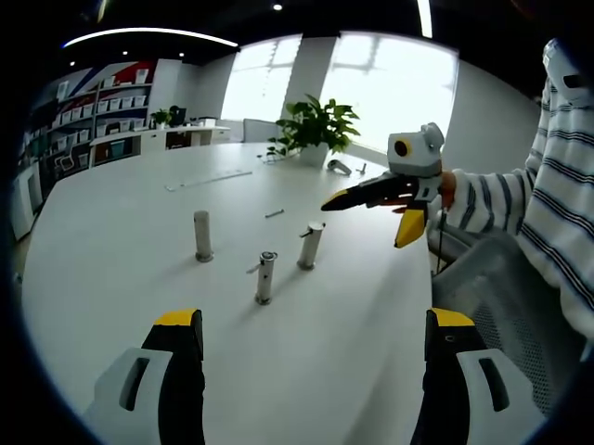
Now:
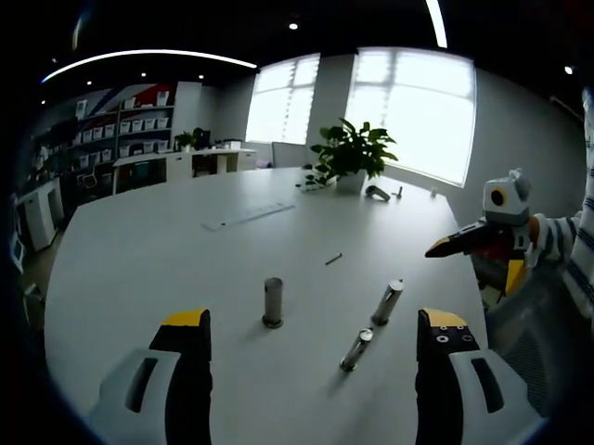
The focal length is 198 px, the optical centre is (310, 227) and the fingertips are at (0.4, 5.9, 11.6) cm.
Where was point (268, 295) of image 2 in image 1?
[197, 227]
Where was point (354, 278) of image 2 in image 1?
[290, 230]
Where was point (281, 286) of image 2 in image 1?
[209, 216]
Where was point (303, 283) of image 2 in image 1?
[241, 230]
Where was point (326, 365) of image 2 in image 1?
[242, 297]
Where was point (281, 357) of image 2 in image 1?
[204, 286]
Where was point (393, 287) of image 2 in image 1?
[312, 227]
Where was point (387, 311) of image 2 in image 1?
[310, 254]
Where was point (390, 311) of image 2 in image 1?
[313, 255]
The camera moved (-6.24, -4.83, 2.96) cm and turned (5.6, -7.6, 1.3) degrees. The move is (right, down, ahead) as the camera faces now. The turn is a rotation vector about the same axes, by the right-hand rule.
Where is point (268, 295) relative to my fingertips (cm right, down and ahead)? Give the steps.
In image 1: (197, 227)
Lens distortion: too large to triangulate
Estimated depth ≈ 19.3 cm
Right of the camera ≈ -4.3 cm
Down from the camera ≈ 7.1 cm
Offset = (right, down, depth) - fingertips = (-4.3, 7.1, 19.3) - (0.4, 5.9, 11.6) = (-4.7, 1.2, 7.7) cm
Between the fingers? no
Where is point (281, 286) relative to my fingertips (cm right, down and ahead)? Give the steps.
In image 1: (209, 216)
Lens distortion: small
Corrected for the turn = (209, 216) rotated by (-5.6, 7.6, -1.3) degrees = (240, 237)
Disparity in y = 237 - 286 = -49 px
Pixels from centre = 237 - 227 = 10 px
Depth = (focal length × move down - pixels from centre × move ahead) / disparity = (198 × (-4.83) - 10 × 2.96) / (-49) = (-956.34 - 29.6) / (-49) = -985.94 / (-49) = 20.1 cm
Right of the camera ≈ -3.0 cm
Down from the camera ≈ 6.2 cm
Offset = (right, down, depth) - fingertips = (-3.0, 6.2, 20.1) - (0.4, 5.9, 11.6) = (-3.4, 0.3, 8.5) cm
Between the fingers? no
